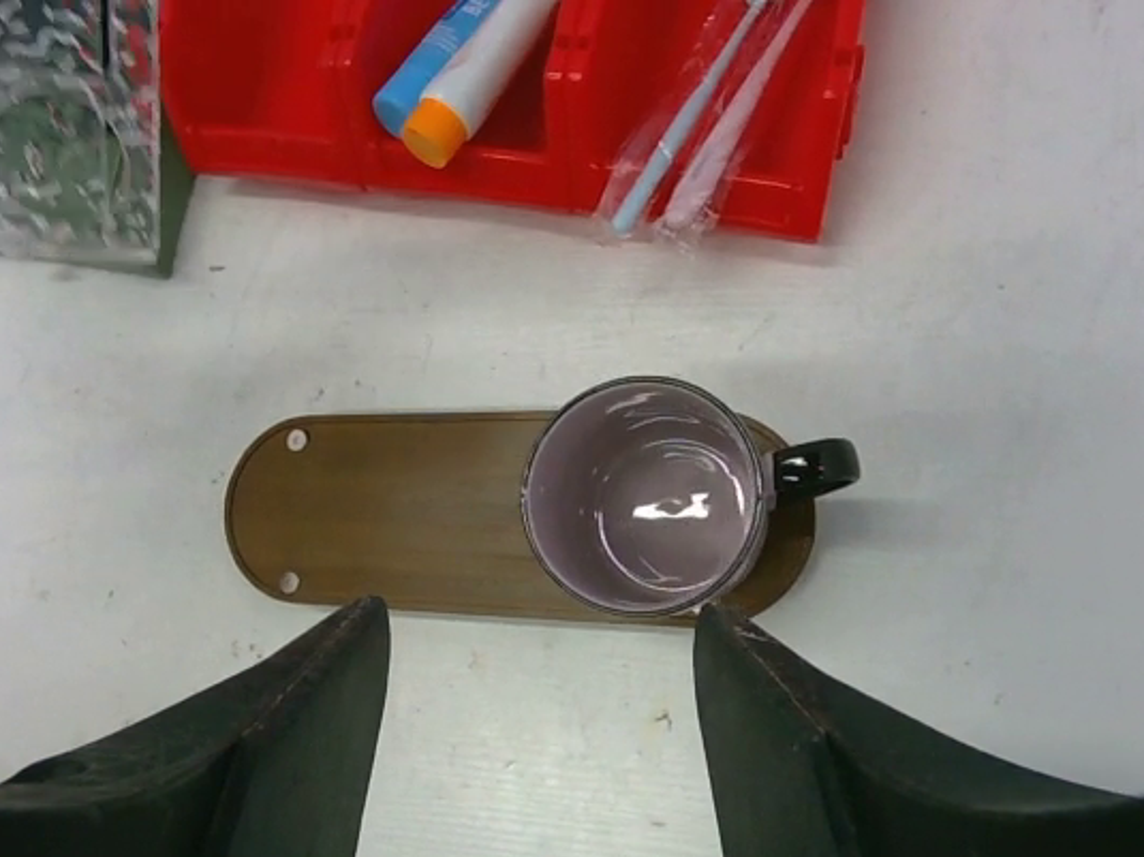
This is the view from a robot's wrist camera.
Prompt: Quick one: is the orange cap near (x=437, y=133) under 2.3 inches wide?
Response: yes

Prompt: Could you estimate how far the tray near (x=394, y=507) is from the camera?
Response: 16.9 inches

